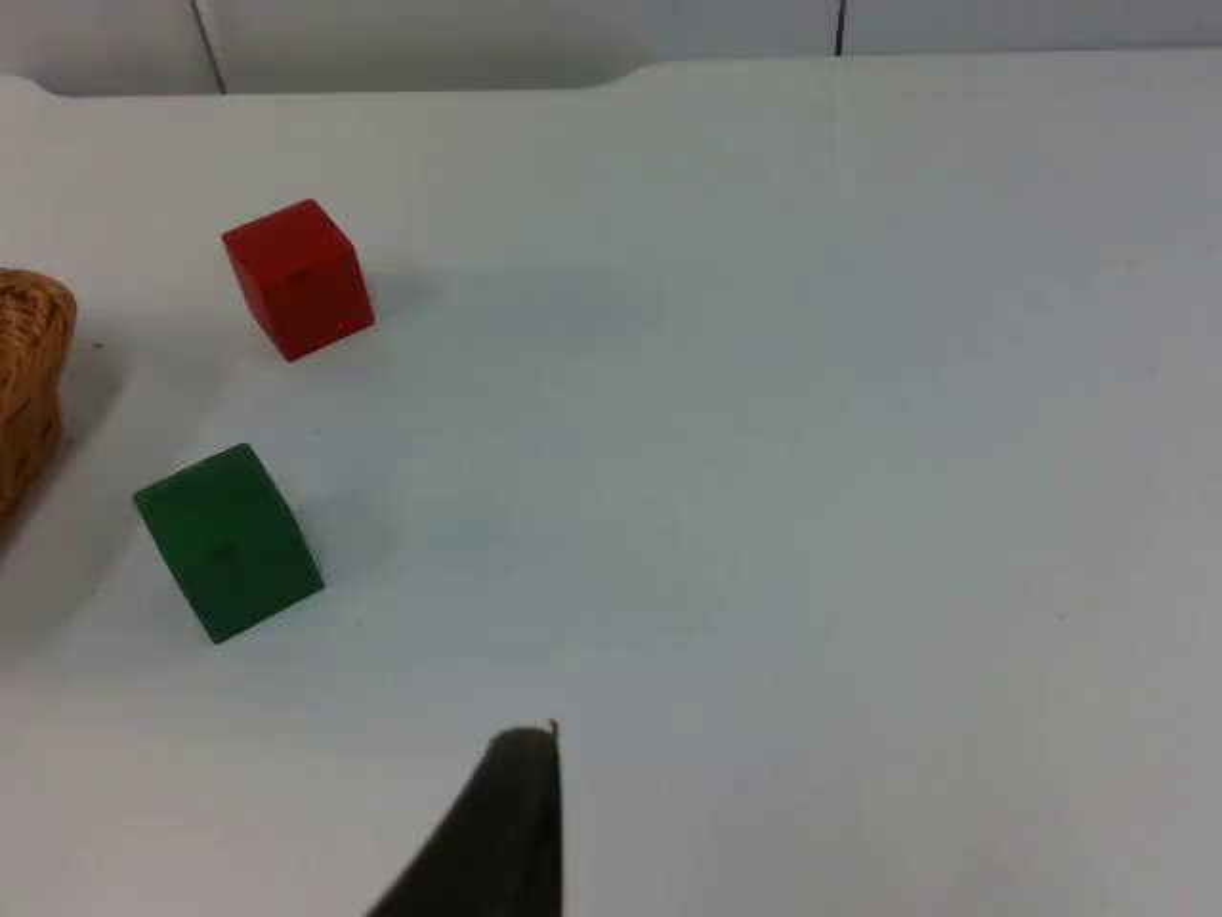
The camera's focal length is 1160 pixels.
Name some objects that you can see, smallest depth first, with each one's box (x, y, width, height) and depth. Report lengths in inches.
1. green cube: [134, 443, 189, 201], 17.4 in
2. red cube: [221, 201, 153, 160], 21.5 in

